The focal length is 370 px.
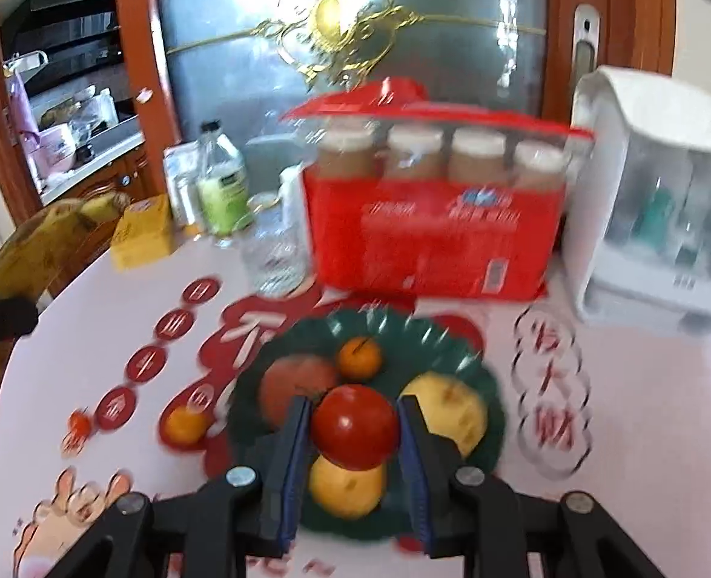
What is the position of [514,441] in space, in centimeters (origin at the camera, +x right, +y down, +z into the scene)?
(14.2, 13.3, 28.7)

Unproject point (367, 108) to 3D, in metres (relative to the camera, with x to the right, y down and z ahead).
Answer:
(0.013, -0.182, 0.341)

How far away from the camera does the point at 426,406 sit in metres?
0.258

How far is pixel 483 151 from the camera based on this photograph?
0.329m

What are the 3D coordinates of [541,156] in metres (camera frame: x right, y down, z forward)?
(0.189, -0.138, 0.327)

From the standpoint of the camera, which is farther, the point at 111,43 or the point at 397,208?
the point at 111,43

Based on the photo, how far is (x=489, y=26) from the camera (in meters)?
0.380

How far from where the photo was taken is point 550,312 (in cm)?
41.0

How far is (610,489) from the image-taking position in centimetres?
23.3

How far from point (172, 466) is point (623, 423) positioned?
1.432ft

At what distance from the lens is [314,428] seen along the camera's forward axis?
0.110 meters

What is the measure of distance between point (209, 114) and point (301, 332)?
1.462 ft

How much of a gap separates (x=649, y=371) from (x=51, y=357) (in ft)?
2.546

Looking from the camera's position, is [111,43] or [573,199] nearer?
[573,199]

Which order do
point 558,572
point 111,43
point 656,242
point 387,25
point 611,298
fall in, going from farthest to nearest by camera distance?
1. point 111,43
2. point 387,25
3. point 611,298
4. point 656,242
5. point 558,572

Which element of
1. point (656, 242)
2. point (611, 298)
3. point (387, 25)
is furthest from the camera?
point (387, 25)

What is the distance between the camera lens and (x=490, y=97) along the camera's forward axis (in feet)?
1.460

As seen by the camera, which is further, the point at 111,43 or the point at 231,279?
the point at 111,43

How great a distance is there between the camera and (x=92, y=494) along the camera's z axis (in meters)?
0.246

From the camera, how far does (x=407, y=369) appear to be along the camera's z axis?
34.5cm

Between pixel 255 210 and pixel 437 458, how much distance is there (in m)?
0.495

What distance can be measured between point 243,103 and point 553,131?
0.468m

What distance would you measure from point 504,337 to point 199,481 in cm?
34.1
